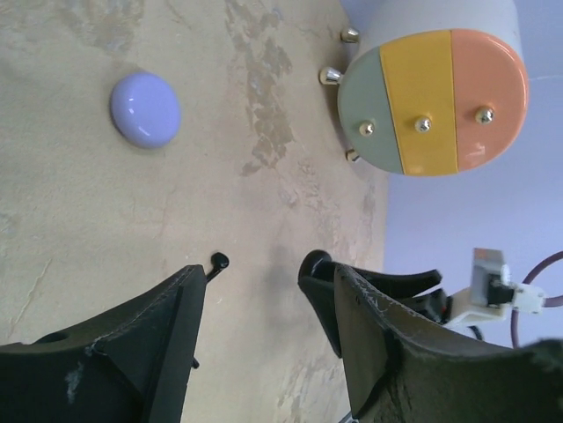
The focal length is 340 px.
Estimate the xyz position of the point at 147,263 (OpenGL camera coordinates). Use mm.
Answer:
(-103, -37, -253)

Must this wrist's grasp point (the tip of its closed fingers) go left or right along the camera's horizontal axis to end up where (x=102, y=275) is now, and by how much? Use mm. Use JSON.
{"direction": "left", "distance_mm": 112}

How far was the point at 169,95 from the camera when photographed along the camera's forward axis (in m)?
0.24

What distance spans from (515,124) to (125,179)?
1.498 ft

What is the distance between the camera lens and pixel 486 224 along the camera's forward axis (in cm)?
74.7

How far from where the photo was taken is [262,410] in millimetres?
394

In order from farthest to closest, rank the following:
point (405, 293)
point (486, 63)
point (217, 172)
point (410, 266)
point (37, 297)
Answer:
point (410, 266), point (486, 63), point (405, 293), point (217, 172), point (37, 297)

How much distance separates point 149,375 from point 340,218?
51.6 centimetres

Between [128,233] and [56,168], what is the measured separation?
0.06 meters

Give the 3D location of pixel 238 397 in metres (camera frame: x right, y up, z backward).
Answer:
(-0.049, -0.190, -0.353)

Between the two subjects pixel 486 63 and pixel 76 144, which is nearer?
pixel 76 144

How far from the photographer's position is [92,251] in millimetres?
217

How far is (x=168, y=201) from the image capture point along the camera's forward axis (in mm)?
267

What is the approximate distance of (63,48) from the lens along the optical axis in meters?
0.20

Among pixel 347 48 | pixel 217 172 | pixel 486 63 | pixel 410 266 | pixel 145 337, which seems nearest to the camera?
pixel 145 337

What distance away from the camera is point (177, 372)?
0.357 ft

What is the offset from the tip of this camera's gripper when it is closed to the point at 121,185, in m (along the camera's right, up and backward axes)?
(-0.104, 0.045, -0.085)

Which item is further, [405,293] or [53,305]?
[405,293]

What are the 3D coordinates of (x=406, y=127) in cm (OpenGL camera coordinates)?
(17.1, 12.3, -48.2)

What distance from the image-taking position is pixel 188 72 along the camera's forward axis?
28.1 centimetres

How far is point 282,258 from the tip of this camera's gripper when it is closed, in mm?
274

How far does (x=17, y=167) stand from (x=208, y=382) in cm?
23.4

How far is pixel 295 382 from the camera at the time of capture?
459mm

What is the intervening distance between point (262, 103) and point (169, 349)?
0.32m

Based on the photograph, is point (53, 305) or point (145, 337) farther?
point (53, 305)

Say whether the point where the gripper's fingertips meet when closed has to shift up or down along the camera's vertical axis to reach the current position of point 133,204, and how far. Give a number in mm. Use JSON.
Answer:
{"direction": "up", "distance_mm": 32}

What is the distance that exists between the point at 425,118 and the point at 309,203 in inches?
7.59
